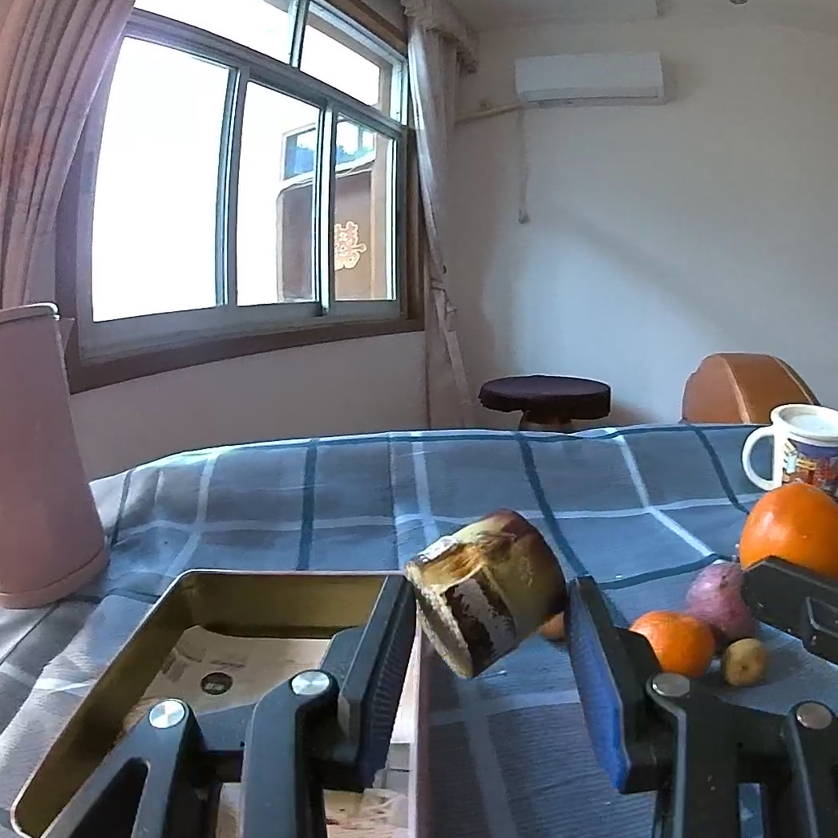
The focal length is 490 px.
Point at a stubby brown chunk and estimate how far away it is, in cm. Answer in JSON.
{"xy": [487, 601], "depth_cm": 10.5}
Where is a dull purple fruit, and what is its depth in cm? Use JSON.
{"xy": [718, 603], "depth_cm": 23.9}
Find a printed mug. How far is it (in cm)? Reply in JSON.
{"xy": [804, 458], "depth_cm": 40.3}
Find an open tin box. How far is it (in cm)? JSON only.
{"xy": [192, 680], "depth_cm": 21.7}
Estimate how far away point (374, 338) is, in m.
2.088
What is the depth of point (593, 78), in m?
1.938
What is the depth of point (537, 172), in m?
2.341
